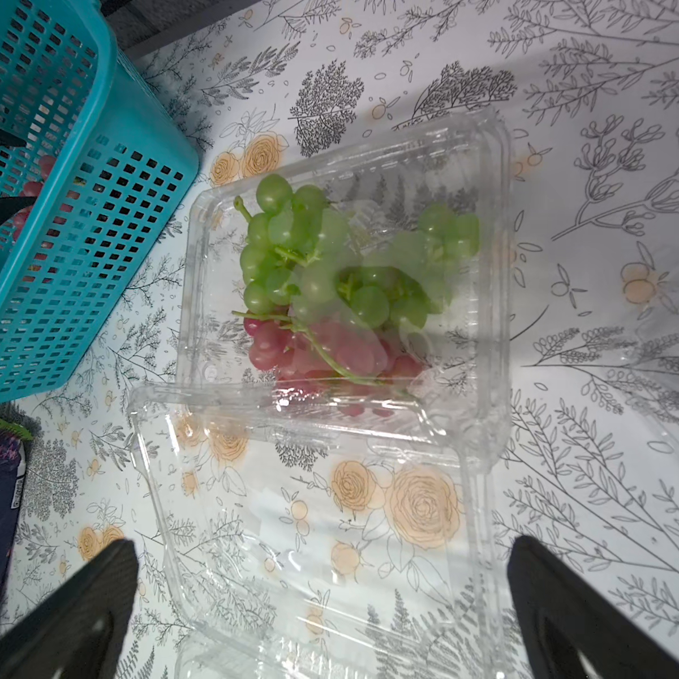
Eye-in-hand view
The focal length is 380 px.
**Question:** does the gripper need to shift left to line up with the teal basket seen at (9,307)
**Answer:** Yes.

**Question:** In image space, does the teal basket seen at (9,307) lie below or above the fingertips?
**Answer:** Above.

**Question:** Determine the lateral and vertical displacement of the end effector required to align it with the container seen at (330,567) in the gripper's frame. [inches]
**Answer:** Right: 0.3 inches, then down: 5.0 inches.

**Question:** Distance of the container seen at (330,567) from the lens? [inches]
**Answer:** About 9.0 inches.

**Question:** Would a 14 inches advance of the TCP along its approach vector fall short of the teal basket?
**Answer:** No.

